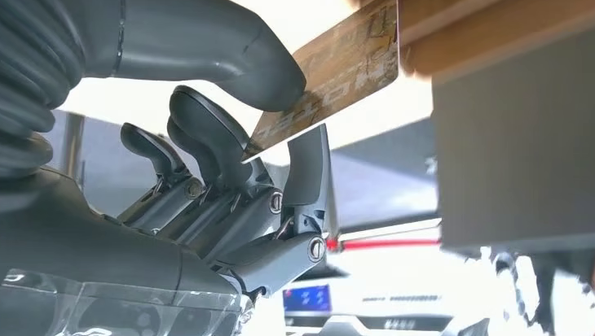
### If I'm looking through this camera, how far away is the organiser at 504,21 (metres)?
0.181

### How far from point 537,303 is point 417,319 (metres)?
2.087

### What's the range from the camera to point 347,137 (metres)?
0.640

